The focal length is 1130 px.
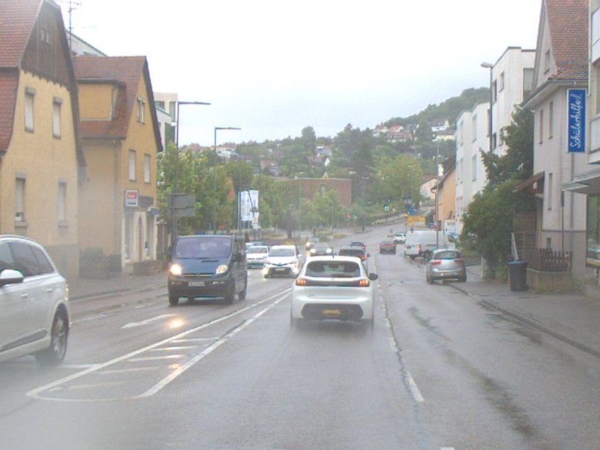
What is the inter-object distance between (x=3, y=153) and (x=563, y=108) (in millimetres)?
21350

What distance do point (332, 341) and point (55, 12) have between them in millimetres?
25715

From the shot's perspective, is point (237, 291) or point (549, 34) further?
point (549, 34)

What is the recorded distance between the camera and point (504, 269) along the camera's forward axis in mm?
51278

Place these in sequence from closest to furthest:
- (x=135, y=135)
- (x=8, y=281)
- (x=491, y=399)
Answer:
(x=491, y=399) → (x=8, y=281) → (x=135, y=135)

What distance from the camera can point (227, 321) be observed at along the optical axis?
85.1 feet

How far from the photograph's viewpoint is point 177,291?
107 feet

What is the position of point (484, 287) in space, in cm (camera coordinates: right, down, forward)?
(793, 256, 4843)

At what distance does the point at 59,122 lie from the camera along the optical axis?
144 feet

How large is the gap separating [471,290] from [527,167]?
12.1m

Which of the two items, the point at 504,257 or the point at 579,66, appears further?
the point at 504,257

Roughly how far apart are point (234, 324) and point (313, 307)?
3387 millimetres

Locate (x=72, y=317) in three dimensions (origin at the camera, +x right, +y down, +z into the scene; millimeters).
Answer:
(-3247, 1261, 16236)

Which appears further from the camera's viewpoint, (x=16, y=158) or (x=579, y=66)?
(x=579, y=66)

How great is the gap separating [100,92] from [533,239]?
21793 millimetres

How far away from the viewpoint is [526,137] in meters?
54.7

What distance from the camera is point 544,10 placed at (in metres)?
49.0

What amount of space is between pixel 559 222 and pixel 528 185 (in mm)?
4287

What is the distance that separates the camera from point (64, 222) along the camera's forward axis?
147 feet

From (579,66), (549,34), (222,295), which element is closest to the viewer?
(222,295)

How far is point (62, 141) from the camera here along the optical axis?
44006mm

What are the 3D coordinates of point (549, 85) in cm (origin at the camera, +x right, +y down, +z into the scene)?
(970, -515, 4385)

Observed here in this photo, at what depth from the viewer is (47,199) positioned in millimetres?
42242
